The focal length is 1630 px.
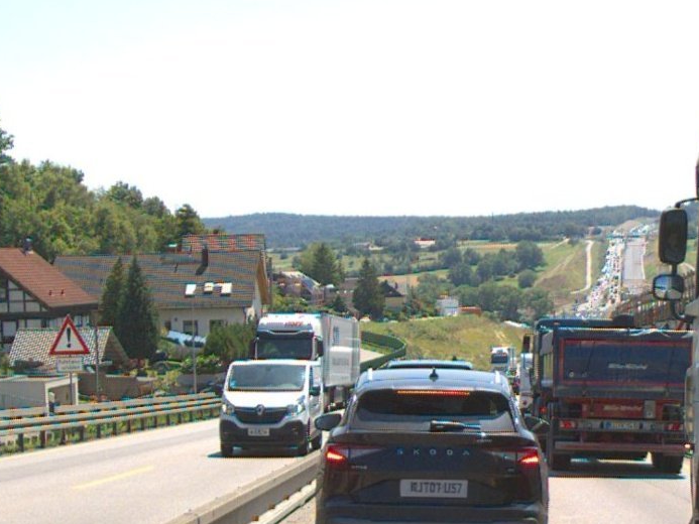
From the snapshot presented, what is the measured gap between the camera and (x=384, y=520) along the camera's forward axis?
11588mm

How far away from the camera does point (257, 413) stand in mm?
34822

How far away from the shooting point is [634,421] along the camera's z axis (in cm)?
2828

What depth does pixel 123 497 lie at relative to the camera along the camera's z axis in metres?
21.9

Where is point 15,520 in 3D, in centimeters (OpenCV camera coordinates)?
(-368, 272, 1804)

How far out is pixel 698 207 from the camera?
1178 centimetres

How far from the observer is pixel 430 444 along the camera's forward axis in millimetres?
11683

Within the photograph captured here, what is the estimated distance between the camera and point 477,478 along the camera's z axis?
11731 millimetres

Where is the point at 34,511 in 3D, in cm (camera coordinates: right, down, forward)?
(-370, 281, 1928)

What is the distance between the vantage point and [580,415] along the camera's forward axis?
29207 millimetres

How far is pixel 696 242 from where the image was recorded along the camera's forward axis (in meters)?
11.8
